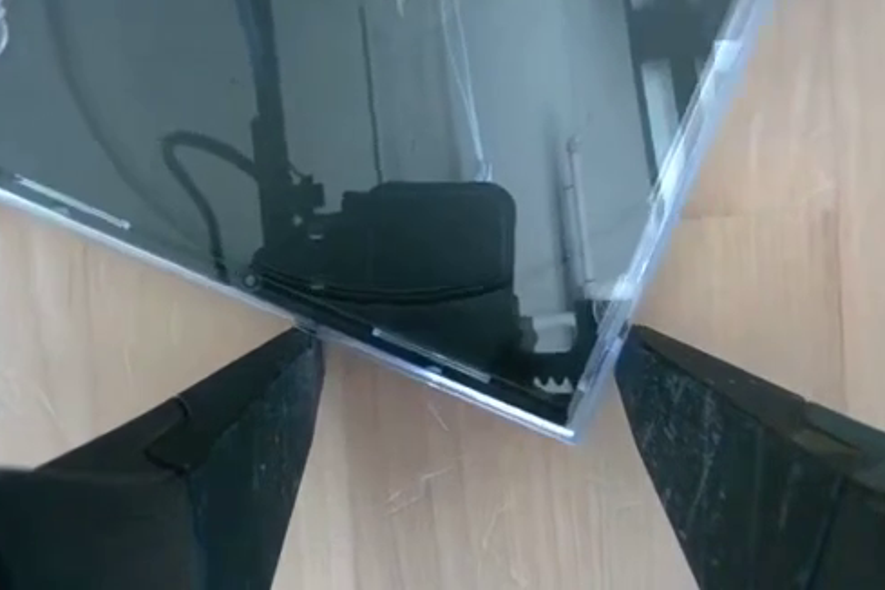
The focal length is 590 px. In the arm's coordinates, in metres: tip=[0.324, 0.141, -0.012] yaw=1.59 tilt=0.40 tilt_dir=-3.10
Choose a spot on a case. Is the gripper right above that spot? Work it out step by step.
Case: at (583, 413)
Spot straight below the gripper: (469, 364)
Gap right in the picture ≈ 0.021 m
Gap up in the picture ≈ -0.009 m
Picture right, in the arm's axes = (cos(yaw), sin(yaw)) = (cos(1.59), sin(1.59)) = (-0.019, 1.000)
Picture up, in the arm's axes = (-sin(yaw), cos(yaw)) = (-1.000, -0.019)
Move = gap right · picture right + gap up · picture up = 0.021 · (-0.019, 1.000) + (-0.009) · (-1.000, -0.019) = (0.009, 0.021) m
New position = tip + move = (0.324, 0.141) + (0.009, 0.021) = (0.333, 0.162) m
Distance to move = √(0.009² + 0.021²) = 0.023 m
Lined up (within 0.02 m)? 0.023 ≥ 0.02, so no
